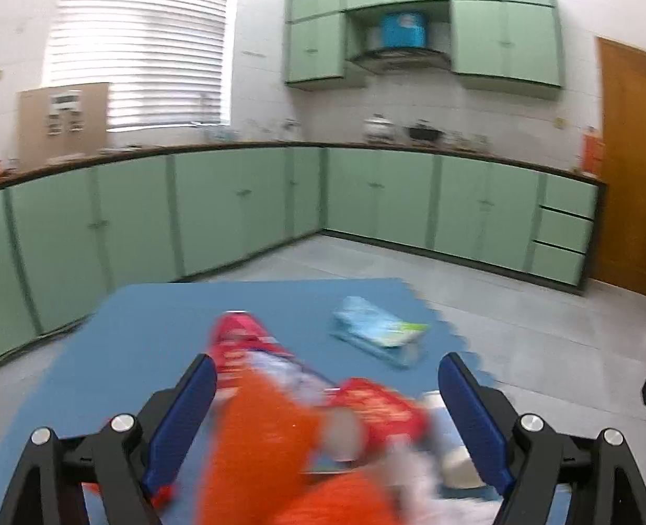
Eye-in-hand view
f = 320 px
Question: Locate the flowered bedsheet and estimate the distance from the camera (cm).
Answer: not visible

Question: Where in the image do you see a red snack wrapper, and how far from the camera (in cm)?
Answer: column 243, row 341, 33.3 cm

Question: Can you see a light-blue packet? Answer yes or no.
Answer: yes

